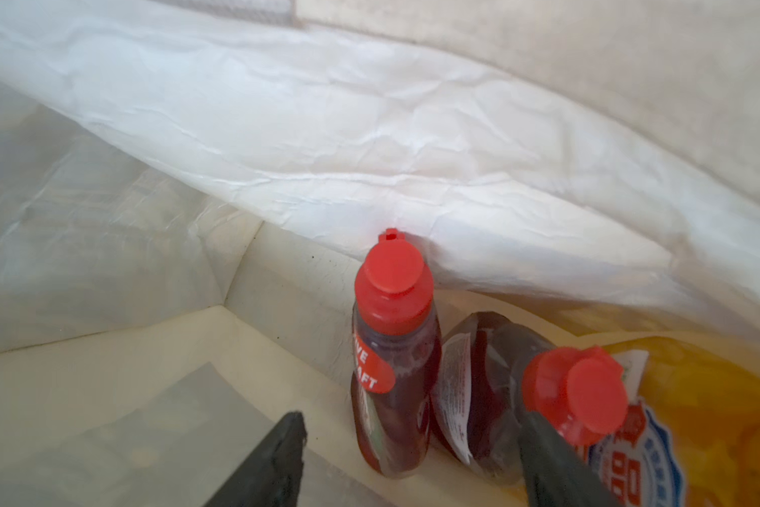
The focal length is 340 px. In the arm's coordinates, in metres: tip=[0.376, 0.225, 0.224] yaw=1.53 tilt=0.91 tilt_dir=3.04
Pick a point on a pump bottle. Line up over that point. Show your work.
Pump bottle: pixel (734, 423)
Where the gripper would land: (402, 428)
Error right in the picture ≈ 0.107 m
Error up in the picture ≈ 0.003 m
Picture right, in the arm's axes = (cos(yaw), sin(yaw)) = (cos(1.53), sin(1.53)) = (0.041, 0.999)
Picture up, in the arm's axes = (-sin(yaw), cos(yaw)) = (-0.999, 0.041)
Move = error right × picture right + error up × picture up = 0.107 × (0.041, 0.999) + 0.003 × (-0.999, 0.041) = (0.001, 0.107) m
New position = tip + move = (0.376, 0.225) + (0.001, 0.107) = (0.377, 0.332) m
Length of the move = √(0.001² + 0.107²) = 0.107 m
Lined up before moving (within 0.02 m)? 0.107 ≥ 0.02, so no
